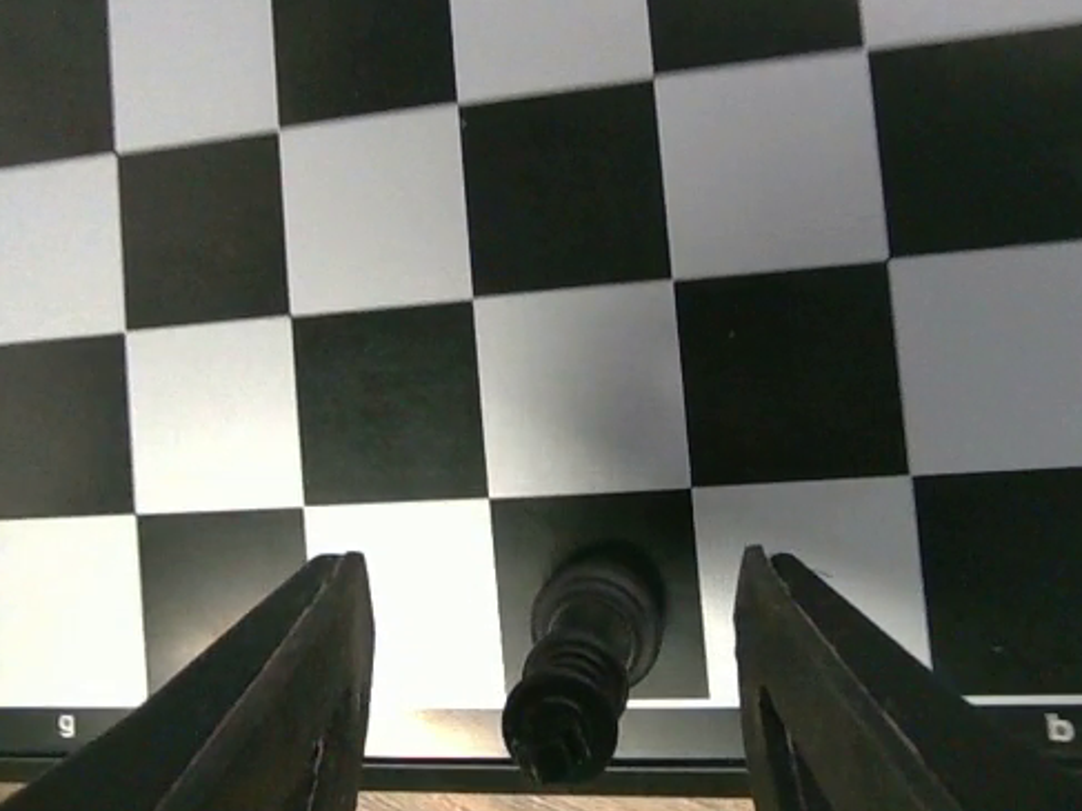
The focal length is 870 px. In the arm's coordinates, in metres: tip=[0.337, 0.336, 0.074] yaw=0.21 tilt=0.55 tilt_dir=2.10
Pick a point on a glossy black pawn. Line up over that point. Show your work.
Glossy black pawn: at (598, 614)
Going straight down, the gripper lands at: (599, 538)
Gap right in the image: about 0.001 m
Gap up in the image: about -0.008 m
Image right, in the arm's axes = (cos(yaw), sin(yaw)) = (cos(0.21), sin(0.21)) = (0.978, 0.208)
Image up, in the arm's axes = (-sin(yaw), cos(yaw)) = (-0.208, 0.978)
Move = gap right * image right + gap up * image up = 0.001 * (0.978, 0.208) + (-0.008) * (-0.208, 0.978) = (0.003, -0.008) m
New position = tip + move = (0.337, 0.336) + (0.003, -0.008) = (0.340, 0.328) m
Length of the move = sqrt(0.003^2 + (-0.008)^2) = 0.009 m
Lined up to begin with (within 0.02 m)? 0.009 < 0.02, so yes
